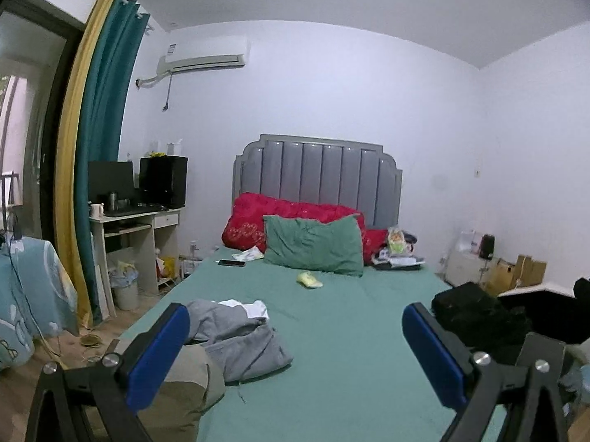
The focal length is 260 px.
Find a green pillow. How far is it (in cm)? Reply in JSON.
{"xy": [298, 243], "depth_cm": 155.4}
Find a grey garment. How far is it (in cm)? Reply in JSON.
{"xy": [246, 347], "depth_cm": 58.1}
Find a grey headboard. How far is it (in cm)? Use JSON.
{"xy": [296, 168], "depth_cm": 208.1}
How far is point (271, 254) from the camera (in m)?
1.58
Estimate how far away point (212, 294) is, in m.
1.03
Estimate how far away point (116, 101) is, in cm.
152.7
